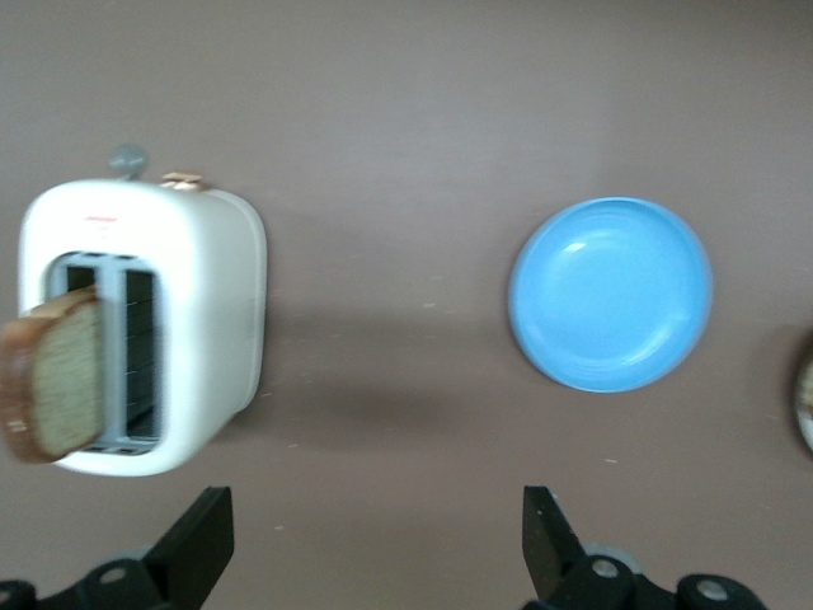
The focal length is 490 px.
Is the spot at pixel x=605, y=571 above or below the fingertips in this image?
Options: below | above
below

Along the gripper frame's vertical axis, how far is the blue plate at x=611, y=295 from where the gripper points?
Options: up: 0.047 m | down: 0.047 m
up: 0.047 m

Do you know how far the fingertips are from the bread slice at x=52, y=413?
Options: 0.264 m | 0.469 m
0.264 m

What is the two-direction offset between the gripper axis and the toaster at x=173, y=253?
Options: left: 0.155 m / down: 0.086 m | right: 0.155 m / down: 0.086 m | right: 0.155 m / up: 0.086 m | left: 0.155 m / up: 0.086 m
left: 0.155 m / up: 0.086 m

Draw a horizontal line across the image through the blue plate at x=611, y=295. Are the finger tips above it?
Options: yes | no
no

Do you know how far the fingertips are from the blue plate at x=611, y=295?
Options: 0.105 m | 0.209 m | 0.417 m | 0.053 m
0.417 m

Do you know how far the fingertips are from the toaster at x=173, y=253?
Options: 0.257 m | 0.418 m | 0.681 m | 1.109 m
0.257 m

